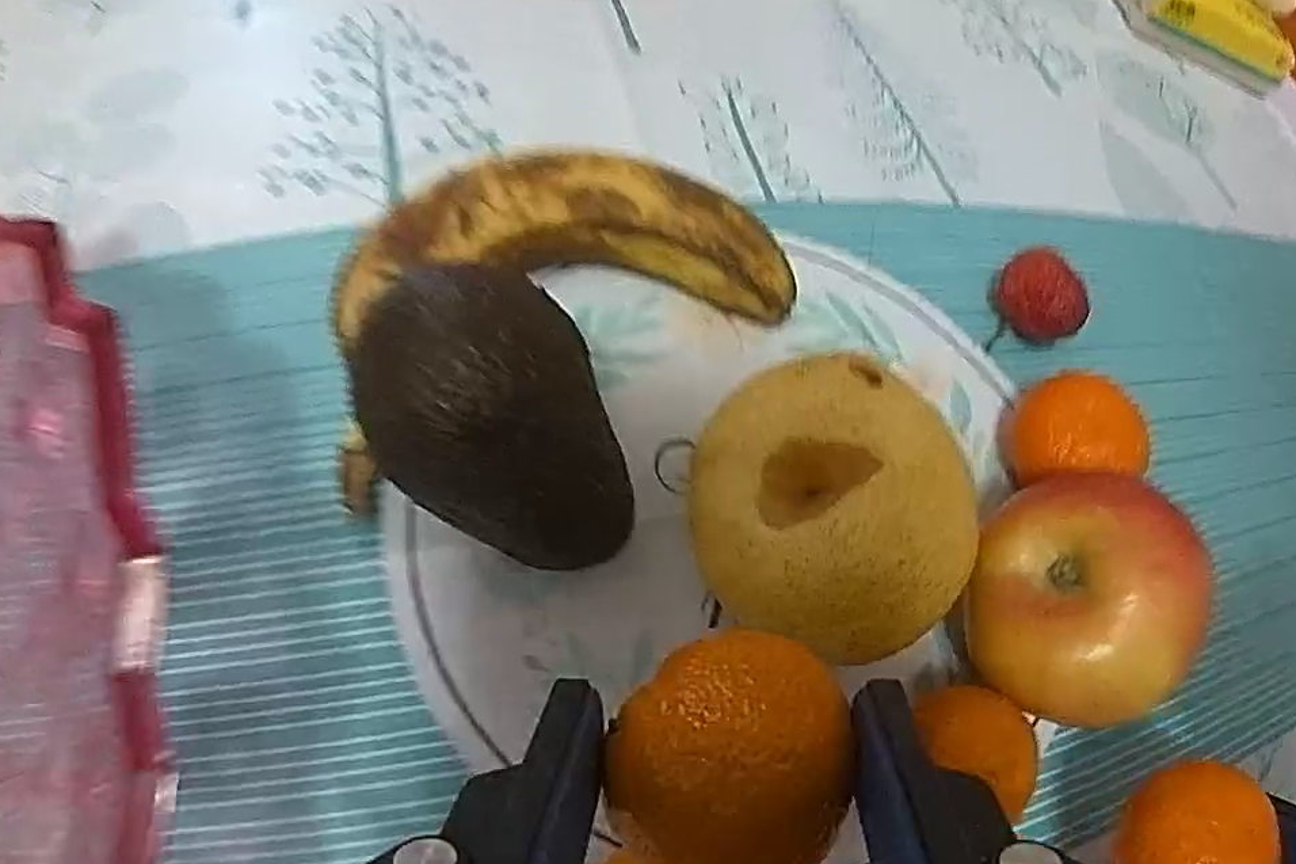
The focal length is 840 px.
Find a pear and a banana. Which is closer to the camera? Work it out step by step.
Pear: pixel (835, 513), depth ≈ 17.3 cm
Banana: pixel (571, 221), depth ≈ 22.6 cm
Compare the depths: 17.3 < 22.6
Closer: pear
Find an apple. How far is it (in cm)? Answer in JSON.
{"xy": [1089, 601], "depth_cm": 18.0}
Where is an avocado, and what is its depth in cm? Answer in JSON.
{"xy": [490, 418], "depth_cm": 17.1}
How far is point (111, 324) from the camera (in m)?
0.130
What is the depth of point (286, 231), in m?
0.230
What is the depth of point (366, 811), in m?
0.171
